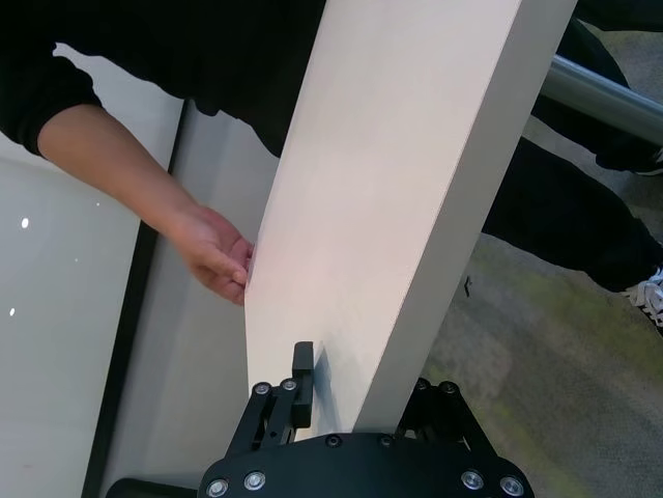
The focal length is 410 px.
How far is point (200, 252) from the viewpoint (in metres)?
0.47

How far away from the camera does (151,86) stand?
106.8cm

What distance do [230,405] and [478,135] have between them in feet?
5.00

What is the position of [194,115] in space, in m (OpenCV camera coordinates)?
(-0.370, -0.384, 1.130)

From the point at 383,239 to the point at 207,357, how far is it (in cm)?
135.1

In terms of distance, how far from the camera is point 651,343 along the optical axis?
30.85 inches

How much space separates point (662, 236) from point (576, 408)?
0.41 m

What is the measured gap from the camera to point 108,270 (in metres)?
1.20

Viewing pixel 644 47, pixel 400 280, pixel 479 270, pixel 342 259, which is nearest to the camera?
pixel 400 280

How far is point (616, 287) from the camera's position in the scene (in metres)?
0.77

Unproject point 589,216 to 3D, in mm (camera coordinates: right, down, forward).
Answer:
(431, -60, 660)

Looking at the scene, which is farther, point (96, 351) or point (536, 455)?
point (96, 351)

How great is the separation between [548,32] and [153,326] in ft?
4.49

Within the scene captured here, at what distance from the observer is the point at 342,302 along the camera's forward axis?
168 mm

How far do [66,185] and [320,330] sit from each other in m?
1.18

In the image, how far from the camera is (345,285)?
16.9cm

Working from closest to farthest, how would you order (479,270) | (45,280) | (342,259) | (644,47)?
(342,259) → (644,47) → (45,280) → (479,270)

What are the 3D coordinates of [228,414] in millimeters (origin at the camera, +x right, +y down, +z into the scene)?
(-359, 587, 1475)

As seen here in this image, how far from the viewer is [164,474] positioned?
1507mm

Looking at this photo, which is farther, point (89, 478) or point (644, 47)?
point (89, 478)

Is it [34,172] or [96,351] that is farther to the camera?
[96,351]

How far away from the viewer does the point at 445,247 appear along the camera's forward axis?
0.12m

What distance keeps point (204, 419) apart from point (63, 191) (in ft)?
2.92
